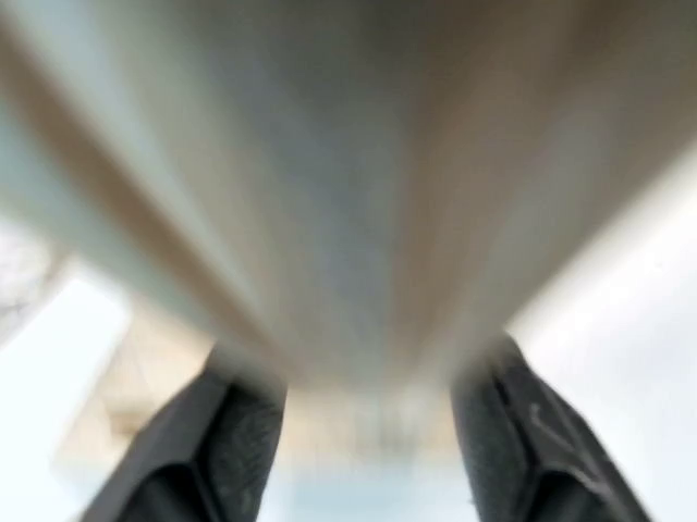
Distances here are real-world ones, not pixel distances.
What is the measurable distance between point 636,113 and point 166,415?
0.107 metres

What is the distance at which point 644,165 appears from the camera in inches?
2.92

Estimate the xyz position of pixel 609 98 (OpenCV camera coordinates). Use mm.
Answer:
(46, -35, 60)

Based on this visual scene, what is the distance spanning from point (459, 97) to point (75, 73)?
6.6 centimetres

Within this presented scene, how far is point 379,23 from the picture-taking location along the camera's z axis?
56 mm

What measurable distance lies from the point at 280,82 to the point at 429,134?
0.027 m

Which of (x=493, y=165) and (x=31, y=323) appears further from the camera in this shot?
(x=31, y=323)

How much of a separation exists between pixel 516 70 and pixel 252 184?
50mm

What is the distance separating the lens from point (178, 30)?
54 mm

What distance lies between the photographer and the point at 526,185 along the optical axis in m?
0.065

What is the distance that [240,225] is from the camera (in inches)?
2.60

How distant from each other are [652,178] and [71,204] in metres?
0.133

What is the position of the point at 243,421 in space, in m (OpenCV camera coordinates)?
(-0.023, 0.027, 0.066)

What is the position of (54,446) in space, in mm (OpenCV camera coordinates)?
(-162, 86, 173)

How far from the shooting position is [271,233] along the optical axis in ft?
0.217

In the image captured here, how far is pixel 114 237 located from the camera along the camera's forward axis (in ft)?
0.244

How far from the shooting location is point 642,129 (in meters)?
0.067

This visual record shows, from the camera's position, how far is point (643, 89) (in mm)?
62

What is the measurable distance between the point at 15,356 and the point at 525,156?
31.6 centimetres

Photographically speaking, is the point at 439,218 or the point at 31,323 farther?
the point at 31,323
